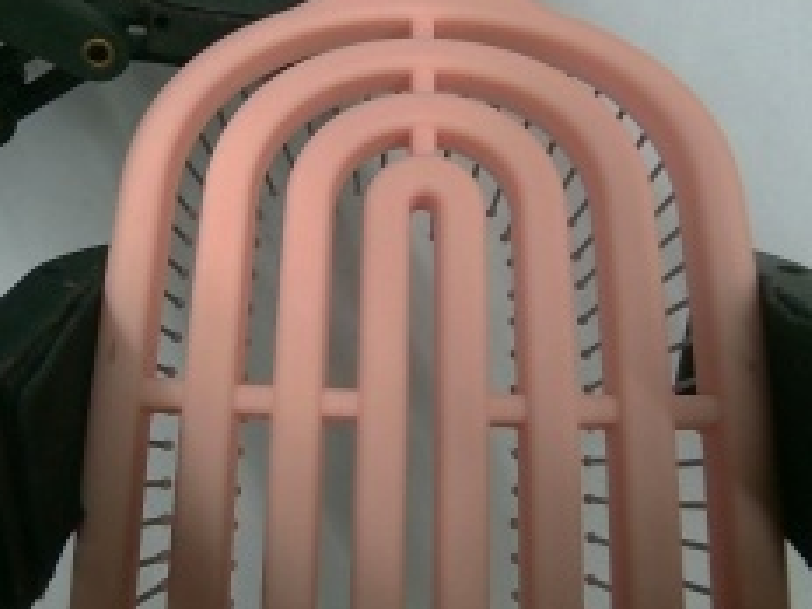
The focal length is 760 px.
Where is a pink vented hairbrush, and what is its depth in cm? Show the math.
Location: (439, 145)
Endpoints: (110, 269), (754, 269)
Size in the image = 754 − 110 = 644 px
Physical size ≈ 6.8 cm
Distance = focal length × physical size / size in the image = 760 × 6.8 / 644 = 8.0 cm
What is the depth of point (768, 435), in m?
0.074
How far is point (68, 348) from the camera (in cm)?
7.4
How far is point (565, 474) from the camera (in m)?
0.072
